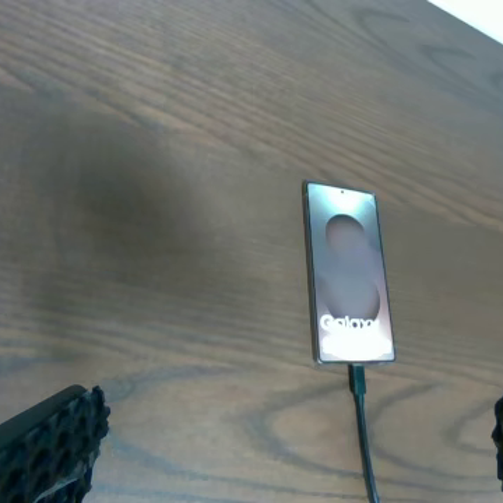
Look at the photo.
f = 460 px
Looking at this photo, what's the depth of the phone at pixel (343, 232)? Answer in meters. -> 0.412 meters
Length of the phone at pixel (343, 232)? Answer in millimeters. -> 159 millimeters
